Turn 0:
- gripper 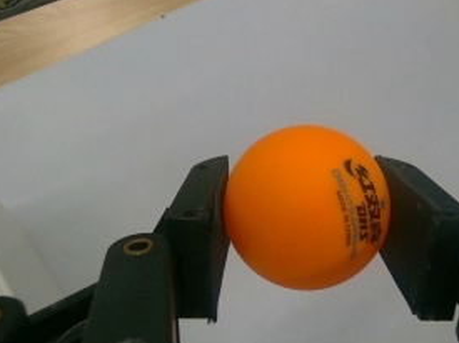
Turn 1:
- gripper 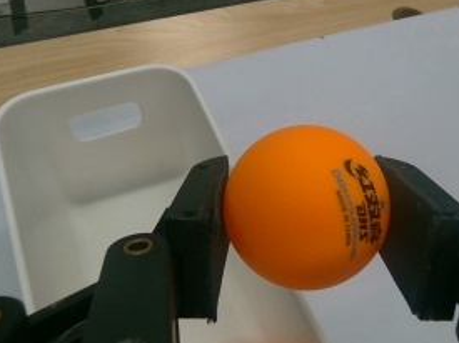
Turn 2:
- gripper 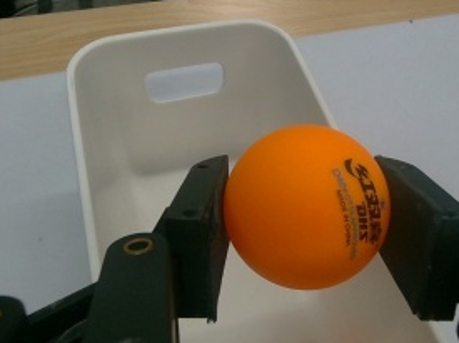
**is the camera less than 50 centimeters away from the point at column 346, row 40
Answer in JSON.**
{"answer": true}

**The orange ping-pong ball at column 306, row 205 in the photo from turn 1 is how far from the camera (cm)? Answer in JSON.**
{"answer_cm": 7.8}

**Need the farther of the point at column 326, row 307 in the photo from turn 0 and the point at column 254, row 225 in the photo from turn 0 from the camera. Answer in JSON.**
{"answer": "point at column 326, row 307 in the photo from turn 0"}

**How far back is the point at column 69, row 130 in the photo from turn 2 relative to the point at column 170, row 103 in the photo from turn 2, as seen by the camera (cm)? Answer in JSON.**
{"answer_cm": 5.6}

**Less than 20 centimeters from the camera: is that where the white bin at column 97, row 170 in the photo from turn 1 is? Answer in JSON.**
{"answer": false}

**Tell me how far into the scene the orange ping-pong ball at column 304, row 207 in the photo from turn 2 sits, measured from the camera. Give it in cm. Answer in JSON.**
{"answer_cm": 7.9}

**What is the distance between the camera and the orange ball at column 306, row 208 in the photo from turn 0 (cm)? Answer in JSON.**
{"answer_cm": 7.9}

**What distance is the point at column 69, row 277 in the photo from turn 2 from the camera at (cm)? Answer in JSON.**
{"answer_cm": 20.6}

